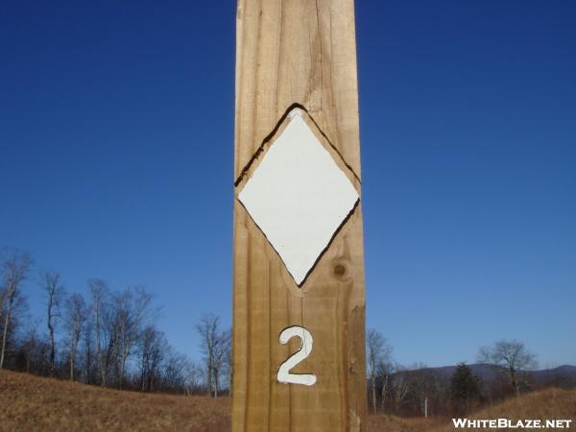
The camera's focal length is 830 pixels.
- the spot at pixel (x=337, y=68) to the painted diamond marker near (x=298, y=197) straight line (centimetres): 11.2
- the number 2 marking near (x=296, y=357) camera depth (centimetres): 60.2
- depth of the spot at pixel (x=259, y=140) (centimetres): 65.7
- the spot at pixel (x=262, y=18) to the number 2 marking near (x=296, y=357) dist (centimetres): 27.8
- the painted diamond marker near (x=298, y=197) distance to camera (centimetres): 63.3
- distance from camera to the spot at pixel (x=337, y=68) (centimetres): 66.2
